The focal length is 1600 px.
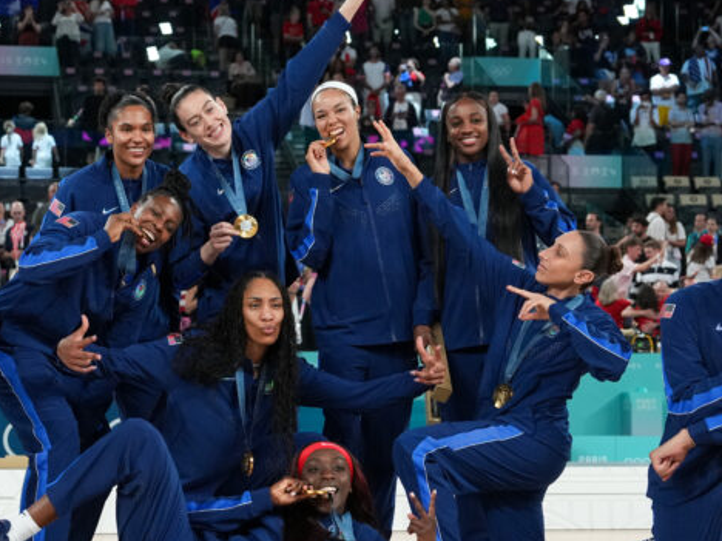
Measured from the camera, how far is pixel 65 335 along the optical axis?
604 centimetres

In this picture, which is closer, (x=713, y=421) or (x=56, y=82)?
(x=713, y=421)

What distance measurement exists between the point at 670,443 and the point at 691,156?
12856 millimetres

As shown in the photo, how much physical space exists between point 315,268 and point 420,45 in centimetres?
1394

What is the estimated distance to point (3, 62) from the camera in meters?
19.8

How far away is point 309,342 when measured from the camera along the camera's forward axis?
1113cm

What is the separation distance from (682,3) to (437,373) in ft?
64.9

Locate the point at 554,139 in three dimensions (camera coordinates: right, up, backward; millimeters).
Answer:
(2060, 1397, -17590)

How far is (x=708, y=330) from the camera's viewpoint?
6086 mm

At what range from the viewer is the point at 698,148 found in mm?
18476

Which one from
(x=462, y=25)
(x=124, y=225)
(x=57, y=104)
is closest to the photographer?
(x=124, y=225)

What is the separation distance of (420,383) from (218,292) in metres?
0.91

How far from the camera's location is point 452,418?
21.5ft

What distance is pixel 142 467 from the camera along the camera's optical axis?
504 centimetres

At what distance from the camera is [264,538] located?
5.18 metres

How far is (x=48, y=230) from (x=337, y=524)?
5.32 ft

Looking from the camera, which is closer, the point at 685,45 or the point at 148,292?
the point at 148,292

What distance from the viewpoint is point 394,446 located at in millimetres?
6051

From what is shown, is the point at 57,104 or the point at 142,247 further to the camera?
the point at 57,104

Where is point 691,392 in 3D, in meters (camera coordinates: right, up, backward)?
(1.20, -0.45, -5.94)

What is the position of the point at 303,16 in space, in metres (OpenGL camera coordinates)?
(-0.80, 3.47, -22.17)

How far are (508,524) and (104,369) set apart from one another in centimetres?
168

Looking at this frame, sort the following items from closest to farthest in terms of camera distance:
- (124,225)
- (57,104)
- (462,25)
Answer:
(124,225) < (57,104) < (462,25)
